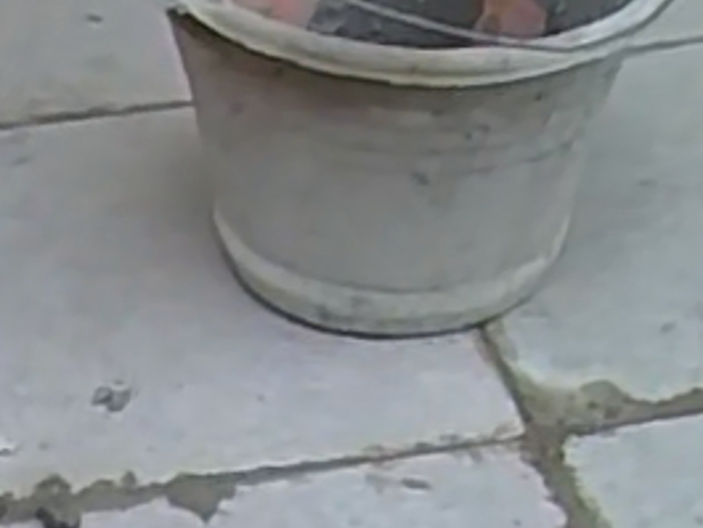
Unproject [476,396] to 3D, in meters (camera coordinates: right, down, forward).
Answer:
(0.063, 0.067, 0.813)

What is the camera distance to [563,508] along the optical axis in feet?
2.43

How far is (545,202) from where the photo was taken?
2.684 feet

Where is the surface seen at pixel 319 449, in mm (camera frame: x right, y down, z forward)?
(-16, 91, 779)

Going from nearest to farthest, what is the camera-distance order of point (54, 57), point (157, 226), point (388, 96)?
1. point (388, 96)
2. point (157, 226)
3. point (54, 57)

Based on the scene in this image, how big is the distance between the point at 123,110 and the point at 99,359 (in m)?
0.29

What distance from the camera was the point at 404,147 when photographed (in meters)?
0.75

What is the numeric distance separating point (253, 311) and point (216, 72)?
163 mm

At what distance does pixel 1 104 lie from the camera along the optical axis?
1118 mm

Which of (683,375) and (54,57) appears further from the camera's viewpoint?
(54,57)

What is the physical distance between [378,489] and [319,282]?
0.409 ft

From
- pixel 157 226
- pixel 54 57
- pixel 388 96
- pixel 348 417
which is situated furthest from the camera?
pixel 54 57

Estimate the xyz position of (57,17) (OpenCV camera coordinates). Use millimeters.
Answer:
(-238, -200, 1270)

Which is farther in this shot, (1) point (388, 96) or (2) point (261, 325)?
(2) point (261, 325)

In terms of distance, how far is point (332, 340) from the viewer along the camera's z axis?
857 millimetres

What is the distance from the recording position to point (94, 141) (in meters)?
1.05

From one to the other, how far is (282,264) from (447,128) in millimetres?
140

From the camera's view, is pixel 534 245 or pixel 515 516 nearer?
pixel 515 516

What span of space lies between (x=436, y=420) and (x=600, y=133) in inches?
11.77

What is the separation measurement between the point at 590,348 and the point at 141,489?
0.813 ft

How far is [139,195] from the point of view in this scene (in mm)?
997

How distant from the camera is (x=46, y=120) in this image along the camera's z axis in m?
1.08

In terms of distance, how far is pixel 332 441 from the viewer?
78.4cm
